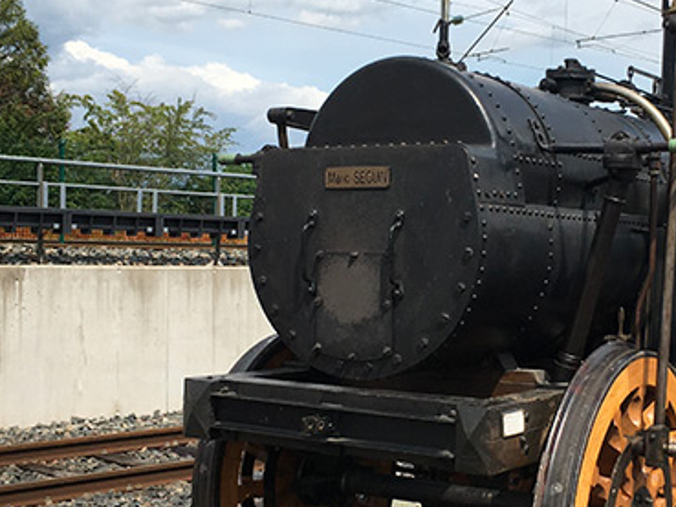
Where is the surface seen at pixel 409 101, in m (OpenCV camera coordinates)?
(0.30, -0.63, 4.68)

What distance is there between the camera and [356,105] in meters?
4.89

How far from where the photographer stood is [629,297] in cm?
511

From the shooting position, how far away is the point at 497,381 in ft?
14.9

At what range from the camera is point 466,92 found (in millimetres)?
4495

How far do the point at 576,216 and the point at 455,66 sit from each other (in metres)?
0.83

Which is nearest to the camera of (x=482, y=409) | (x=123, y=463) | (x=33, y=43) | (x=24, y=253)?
(x=482, y=409)

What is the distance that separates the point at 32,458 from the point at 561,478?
6.60m

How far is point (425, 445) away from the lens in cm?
406

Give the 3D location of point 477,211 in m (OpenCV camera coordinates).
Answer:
(0.53, -0.16, 4.20)

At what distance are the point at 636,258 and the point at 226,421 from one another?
2.01 m

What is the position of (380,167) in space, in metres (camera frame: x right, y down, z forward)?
(0.17, -0.35, 4.50)

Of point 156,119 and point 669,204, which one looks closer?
point 669,204

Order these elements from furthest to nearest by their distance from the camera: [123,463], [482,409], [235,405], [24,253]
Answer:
[24,253] → [123,463] → [235,405] → [482,409]

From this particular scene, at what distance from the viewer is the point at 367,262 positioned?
14.9 feet

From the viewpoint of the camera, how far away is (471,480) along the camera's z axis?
565cm

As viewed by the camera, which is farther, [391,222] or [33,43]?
[33,43]

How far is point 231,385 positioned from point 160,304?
7966mm

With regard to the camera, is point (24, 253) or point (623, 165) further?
point (24, 253)

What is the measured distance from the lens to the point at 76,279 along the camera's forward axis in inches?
463

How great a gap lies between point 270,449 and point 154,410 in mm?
7447

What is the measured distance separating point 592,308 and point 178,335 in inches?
341

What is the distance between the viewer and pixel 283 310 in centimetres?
484
